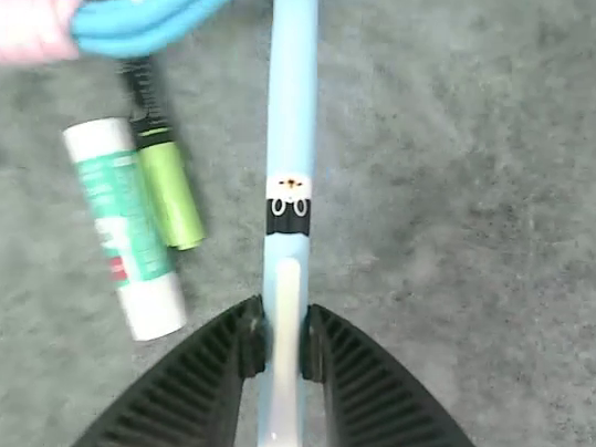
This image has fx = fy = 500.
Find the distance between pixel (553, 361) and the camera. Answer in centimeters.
21.8 cm
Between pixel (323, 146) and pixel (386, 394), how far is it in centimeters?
12.6 cm
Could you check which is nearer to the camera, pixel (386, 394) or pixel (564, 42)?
Pixel (386, 394)
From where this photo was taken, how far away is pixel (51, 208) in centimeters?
20.0 cm
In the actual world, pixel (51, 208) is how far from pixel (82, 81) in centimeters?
5.1 cm
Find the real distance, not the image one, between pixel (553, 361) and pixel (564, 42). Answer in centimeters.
13.8 cm
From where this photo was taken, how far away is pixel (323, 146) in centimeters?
20.5 cm
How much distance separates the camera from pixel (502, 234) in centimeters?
21.2 cm
